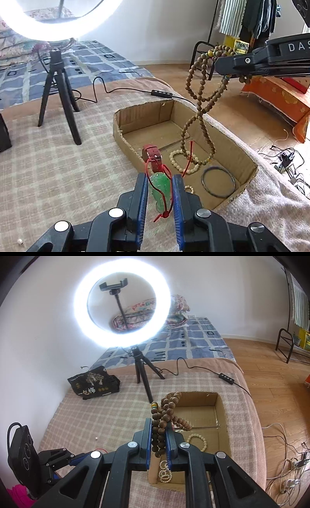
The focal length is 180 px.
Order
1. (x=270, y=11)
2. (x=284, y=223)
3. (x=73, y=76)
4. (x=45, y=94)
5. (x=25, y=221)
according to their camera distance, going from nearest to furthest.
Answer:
1. (x=25, y=221)
2. (x=284, y=223)
3. (x=45, y=94)
4. (x=73, y=76)
5. (x=270, y=11)

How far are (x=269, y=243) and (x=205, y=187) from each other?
25.9 cm

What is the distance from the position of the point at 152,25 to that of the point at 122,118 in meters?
1.67

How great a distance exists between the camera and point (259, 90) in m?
1.44

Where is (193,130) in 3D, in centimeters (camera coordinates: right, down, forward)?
(8.7, 1.1, 40.1)

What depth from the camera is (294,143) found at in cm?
109.9

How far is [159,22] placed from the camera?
5.539 ft

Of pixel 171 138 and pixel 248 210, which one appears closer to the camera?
pixel 248 210

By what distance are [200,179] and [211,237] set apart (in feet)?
0.87

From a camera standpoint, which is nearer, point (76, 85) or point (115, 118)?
point (115, 118)

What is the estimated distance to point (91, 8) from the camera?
0.27 meters

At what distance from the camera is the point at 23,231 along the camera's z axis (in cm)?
17.7

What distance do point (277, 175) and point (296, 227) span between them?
15.0cm

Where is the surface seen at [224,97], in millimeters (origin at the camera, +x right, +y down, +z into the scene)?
(623, -260, 1501)

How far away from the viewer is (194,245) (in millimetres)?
61

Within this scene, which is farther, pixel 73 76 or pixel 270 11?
pixel 270 11

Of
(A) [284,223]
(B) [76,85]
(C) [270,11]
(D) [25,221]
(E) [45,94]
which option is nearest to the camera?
(D) [25,221]

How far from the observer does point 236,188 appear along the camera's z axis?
0.30 m

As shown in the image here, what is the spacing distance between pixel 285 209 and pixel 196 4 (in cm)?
222.0

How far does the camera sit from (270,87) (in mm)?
1338

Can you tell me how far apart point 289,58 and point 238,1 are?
218.2 cm

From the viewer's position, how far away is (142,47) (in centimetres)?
176.7

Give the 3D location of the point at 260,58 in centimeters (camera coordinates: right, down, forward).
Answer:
(8.9, -5.8, 12.3)
